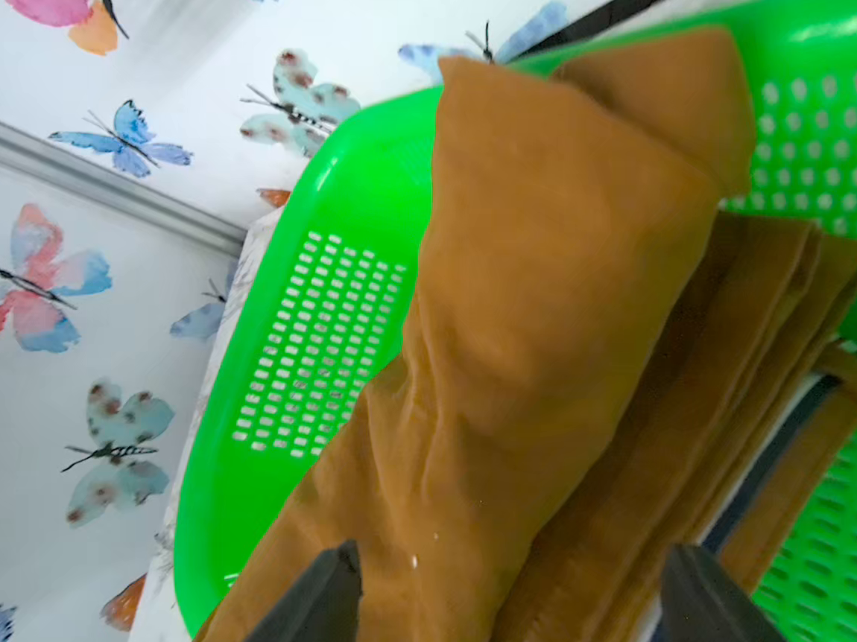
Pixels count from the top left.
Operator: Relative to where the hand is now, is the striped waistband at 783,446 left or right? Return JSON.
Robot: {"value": "right"}
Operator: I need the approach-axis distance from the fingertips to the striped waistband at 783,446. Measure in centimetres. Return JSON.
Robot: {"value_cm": 5}
